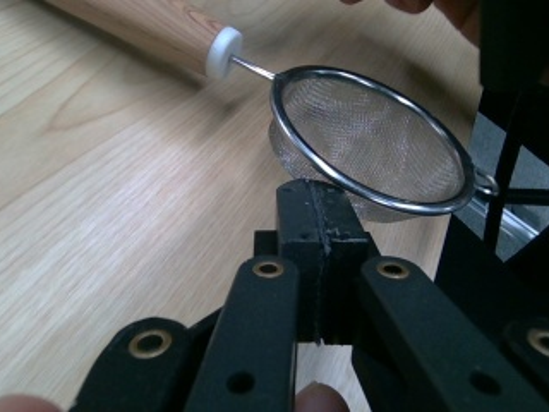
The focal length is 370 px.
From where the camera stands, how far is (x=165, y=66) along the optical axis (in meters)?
0.14

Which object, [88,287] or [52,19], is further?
[52,19]

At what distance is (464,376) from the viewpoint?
0.05 metres

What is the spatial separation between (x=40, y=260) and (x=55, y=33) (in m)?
0.08

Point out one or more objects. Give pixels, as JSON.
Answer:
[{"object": "mesh bowl", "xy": [369, 143]}]

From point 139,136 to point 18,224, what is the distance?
0.04 m

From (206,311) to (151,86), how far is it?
3.21 inches

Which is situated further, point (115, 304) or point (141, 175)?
point (141, 175)

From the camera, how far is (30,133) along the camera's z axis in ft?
0.35

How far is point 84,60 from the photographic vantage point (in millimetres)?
126

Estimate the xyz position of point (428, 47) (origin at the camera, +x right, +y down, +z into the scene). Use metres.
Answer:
(0.093, -0.096, 0.225)

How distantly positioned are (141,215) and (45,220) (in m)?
0.02

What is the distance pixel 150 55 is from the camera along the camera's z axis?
0.14 metres

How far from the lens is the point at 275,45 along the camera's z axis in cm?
16.9

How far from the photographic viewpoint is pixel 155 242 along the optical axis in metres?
0.11

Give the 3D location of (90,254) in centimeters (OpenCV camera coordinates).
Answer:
(-4.9, 1.3, 9.7)

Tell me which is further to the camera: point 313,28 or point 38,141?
point 313,28

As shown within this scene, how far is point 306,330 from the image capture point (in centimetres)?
8.1
